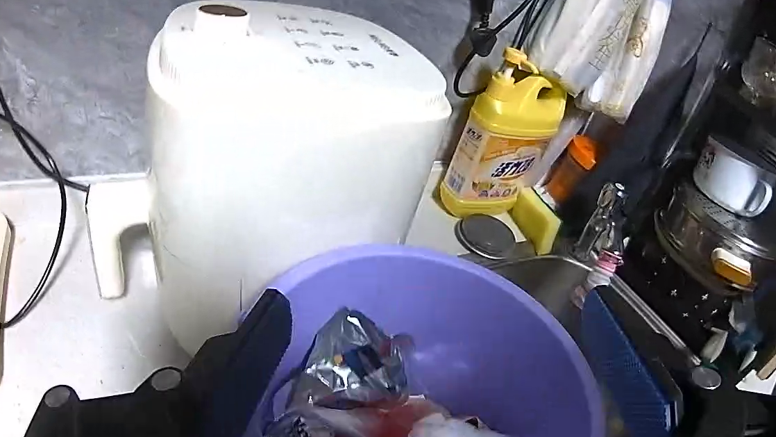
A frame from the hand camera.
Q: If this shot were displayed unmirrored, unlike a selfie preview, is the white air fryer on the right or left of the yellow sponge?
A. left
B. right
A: A
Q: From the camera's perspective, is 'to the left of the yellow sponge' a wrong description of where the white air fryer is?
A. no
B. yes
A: A
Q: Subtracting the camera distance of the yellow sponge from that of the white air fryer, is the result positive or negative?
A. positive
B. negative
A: B
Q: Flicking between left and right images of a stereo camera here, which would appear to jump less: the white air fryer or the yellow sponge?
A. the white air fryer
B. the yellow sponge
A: B
